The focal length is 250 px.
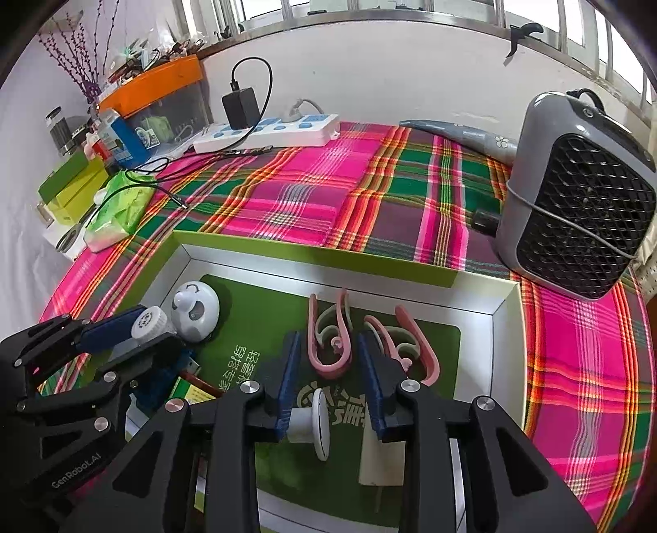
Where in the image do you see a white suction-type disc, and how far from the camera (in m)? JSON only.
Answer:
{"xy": [318, 422], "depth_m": 0.086}

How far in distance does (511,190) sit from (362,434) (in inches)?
6.36

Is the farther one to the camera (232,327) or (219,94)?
(219,94)

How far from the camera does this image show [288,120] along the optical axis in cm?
32.0

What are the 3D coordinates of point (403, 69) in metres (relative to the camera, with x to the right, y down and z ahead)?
(0.142, -0.381, 0.336)

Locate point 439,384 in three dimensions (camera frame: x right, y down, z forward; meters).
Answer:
(0.059, 0.058, 0.114)

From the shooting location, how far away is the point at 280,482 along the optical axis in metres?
0.093

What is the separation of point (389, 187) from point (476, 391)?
0.192 metres

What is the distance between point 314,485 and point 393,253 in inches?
6.12

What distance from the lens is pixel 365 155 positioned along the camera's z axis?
27.6 centimetres

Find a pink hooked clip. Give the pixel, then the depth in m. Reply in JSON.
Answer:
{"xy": [330, 361], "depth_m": 0.125}

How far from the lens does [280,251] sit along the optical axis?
0.149m

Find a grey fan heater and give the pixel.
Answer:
[575,197]

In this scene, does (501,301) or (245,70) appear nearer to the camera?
(501,301)

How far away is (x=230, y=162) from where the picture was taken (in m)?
0.320

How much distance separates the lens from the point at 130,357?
0.092 meters

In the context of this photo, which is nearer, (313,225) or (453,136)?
(313,225)

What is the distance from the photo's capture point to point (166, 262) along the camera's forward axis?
171 millimetres

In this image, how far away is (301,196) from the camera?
0.729 feet

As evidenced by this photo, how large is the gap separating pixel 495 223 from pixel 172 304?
0.252m
